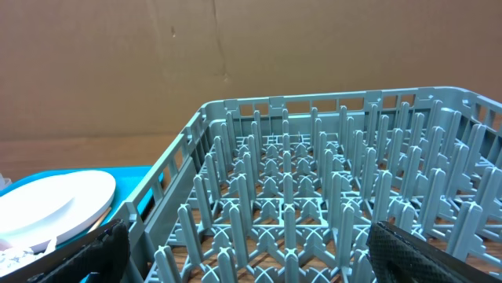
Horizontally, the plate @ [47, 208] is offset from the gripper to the left.
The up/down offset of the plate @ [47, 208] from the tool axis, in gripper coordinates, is 15.6cm down.
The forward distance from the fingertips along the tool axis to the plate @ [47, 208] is 20.0cm.
